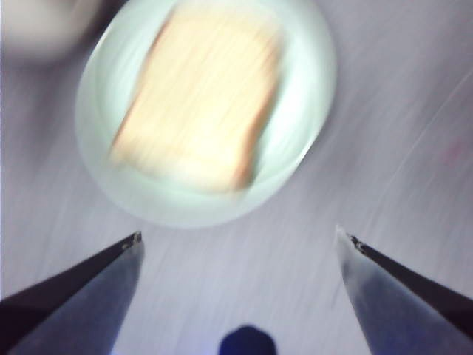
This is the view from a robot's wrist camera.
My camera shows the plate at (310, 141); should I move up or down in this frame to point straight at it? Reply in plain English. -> Up, as the camera sees it.
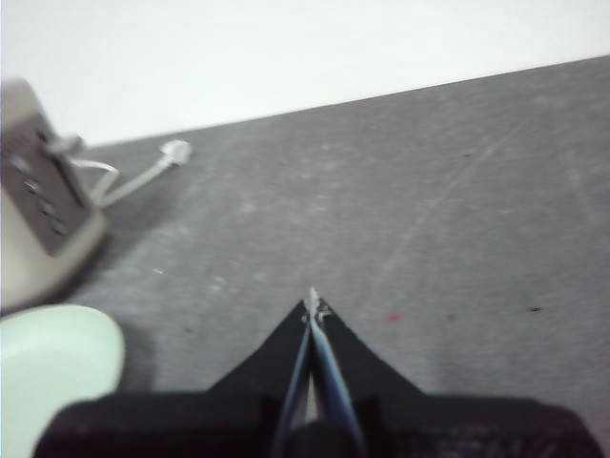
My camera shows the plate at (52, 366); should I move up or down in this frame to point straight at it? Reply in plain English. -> Down, as the camera sees it.
